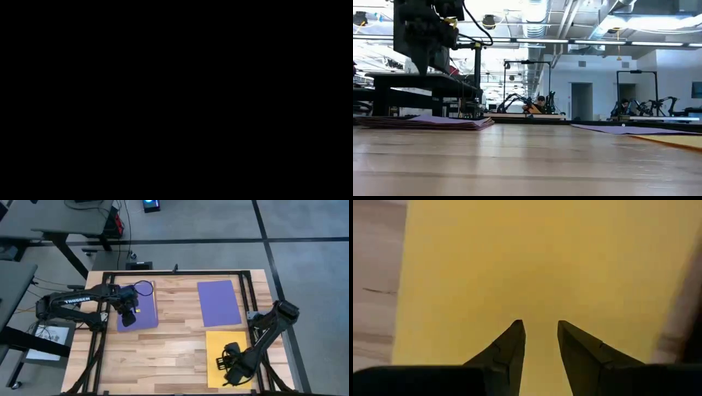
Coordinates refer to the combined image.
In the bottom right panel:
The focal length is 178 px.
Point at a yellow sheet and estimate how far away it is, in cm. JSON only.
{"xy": [533, 260], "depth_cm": 15.5}
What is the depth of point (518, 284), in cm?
16.3
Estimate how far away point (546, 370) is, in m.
0.177
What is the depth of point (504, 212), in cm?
14.8
